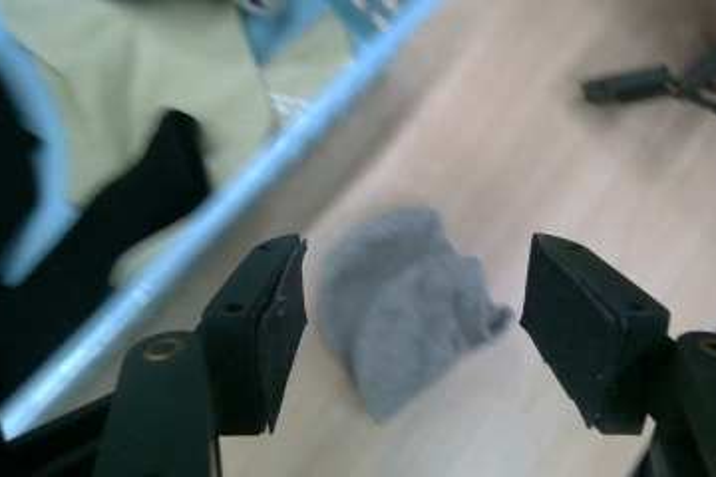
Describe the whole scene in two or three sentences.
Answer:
A black two-fingered gripper is positioned over a light wooden surface, with a crumpled grey piece of fabric between its fingers. To the left is a container with a light blue rim holding pale yellow-green, black and blue fabric-like items. A dark object is partly visible at the upper right, and the picture is somewhat blurry.
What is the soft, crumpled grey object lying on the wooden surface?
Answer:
A piece of cloth
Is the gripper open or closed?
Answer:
Open
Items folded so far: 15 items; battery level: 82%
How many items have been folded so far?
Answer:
15 items
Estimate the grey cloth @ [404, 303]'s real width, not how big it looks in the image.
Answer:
Around 7.7 cm
